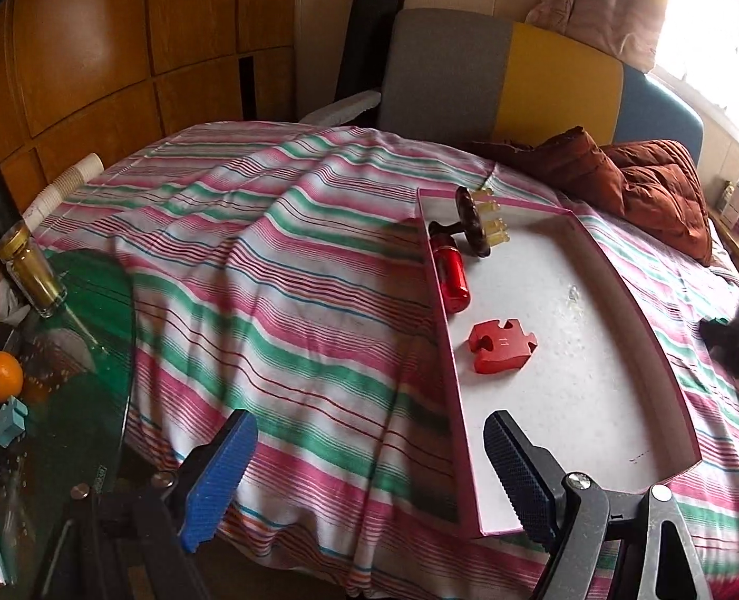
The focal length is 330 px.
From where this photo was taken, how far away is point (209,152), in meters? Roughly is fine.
0.49 meters.
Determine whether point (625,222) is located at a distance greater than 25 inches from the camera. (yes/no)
No.
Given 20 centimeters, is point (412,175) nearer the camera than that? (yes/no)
No.
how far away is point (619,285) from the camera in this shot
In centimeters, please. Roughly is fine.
24 centimeters.
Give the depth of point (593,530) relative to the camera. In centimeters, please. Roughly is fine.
4 centimeters.
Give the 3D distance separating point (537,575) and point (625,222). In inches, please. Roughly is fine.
21 inches.
